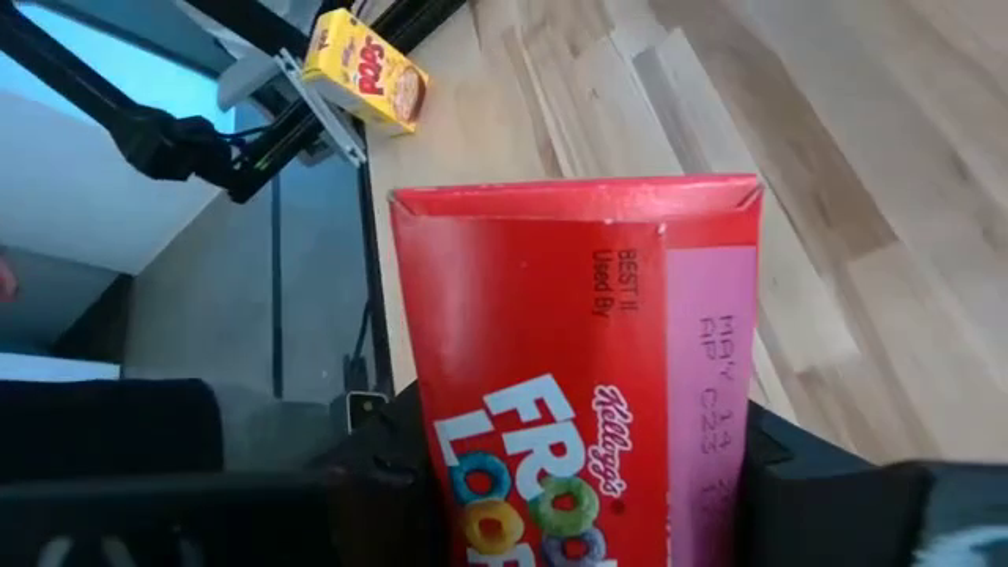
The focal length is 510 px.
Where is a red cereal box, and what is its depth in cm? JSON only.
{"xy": [578, 281], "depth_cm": 5.9}
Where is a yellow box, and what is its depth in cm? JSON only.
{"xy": [363, 76], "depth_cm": 51.9}
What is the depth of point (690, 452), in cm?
6.2
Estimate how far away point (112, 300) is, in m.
3.499
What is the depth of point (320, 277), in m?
2.096
